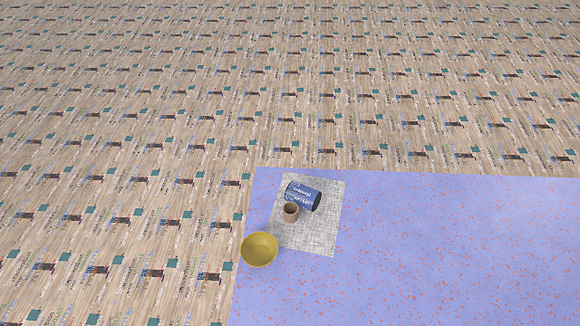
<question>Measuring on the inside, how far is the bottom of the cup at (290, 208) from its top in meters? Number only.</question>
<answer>0.050</answer>
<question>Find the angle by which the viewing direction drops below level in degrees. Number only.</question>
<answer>50</answer>
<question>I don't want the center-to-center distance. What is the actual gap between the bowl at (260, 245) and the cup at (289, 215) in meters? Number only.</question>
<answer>0.079</answer>
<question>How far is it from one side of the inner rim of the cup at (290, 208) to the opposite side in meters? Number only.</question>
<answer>0.045</answer>
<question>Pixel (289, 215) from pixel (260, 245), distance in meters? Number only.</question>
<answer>0.131</answer>
